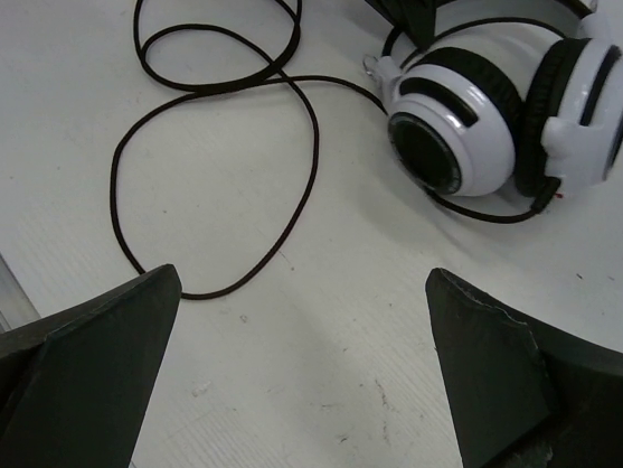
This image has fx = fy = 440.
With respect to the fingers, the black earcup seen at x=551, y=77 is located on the right.
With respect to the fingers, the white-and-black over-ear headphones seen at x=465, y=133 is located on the right.
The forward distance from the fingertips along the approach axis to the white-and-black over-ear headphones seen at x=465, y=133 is 13.0 cm.
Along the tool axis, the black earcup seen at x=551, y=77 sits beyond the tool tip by 15.5 cm.
